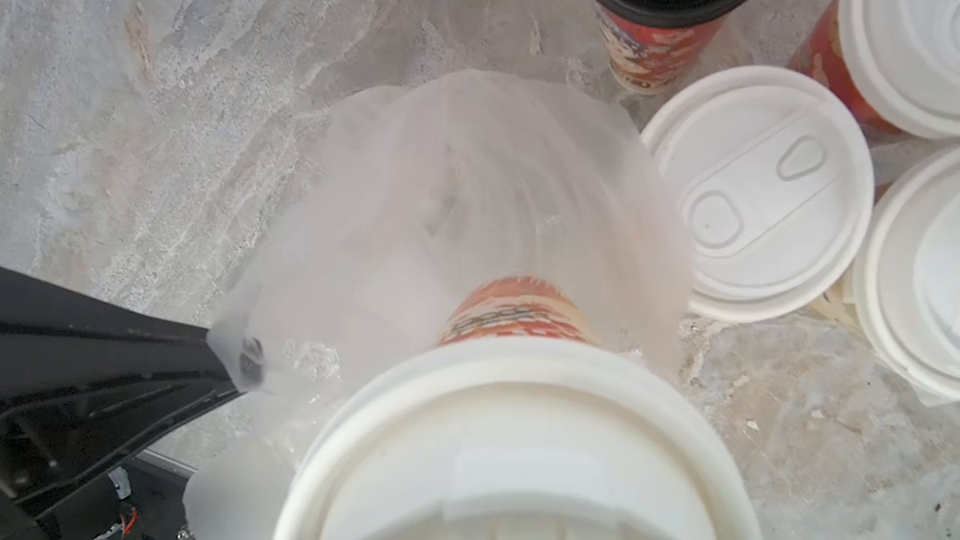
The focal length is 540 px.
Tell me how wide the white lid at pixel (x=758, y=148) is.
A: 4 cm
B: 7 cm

B

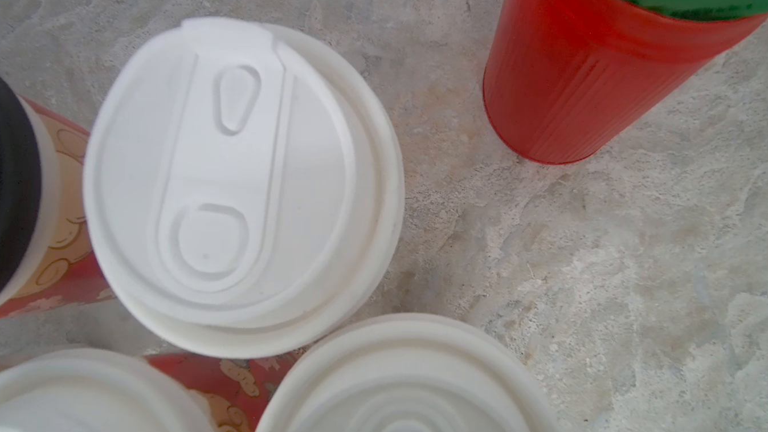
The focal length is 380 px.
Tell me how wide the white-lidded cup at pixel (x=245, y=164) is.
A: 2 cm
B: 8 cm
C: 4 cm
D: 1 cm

B

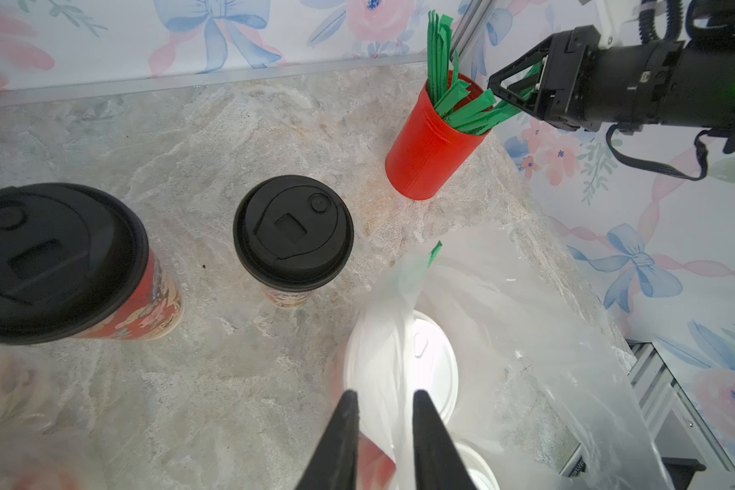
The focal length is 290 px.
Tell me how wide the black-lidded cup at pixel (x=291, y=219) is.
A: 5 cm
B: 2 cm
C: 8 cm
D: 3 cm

C

